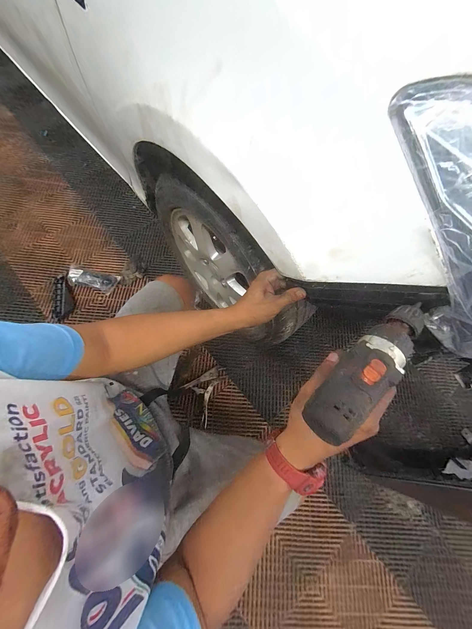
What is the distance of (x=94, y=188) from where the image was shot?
108.3cm

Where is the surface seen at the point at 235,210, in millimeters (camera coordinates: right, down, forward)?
(0, -156, 343)

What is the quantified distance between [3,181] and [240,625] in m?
1.877

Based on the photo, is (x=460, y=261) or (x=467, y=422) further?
(x=467, y=422)

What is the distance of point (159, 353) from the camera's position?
402 millimetres

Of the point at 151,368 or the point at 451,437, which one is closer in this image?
the point at 151,368

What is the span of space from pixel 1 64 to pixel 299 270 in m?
1.903

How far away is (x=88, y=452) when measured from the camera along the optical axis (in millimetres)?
300

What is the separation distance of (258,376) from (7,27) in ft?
4.167

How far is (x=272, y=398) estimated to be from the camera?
85.4cm

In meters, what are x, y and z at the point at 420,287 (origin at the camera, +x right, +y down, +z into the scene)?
(0.214, -0.031, 0.264)

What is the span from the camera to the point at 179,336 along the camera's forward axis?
398mm

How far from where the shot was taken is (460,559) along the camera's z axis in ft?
2.350

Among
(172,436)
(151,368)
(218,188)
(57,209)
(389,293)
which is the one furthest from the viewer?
(57,209)

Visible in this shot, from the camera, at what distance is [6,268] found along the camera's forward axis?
936 mm

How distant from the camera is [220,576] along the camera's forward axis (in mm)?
268

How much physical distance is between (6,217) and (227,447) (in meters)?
1.311

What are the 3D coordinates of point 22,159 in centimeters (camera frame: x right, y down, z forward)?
(-101.4, -73.8, 108.7)

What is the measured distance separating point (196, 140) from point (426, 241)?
0.300m

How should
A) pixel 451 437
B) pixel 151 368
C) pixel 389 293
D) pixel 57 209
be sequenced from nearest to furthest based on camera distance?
pixel 389 293 → pixel 151 368 → pixel 451 437 → pixel 57 209

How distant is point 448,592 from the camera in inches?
27.30

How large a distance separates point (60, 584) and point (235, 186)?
1.402 feet

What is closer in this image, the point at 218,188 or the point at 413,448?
the point at 218,188
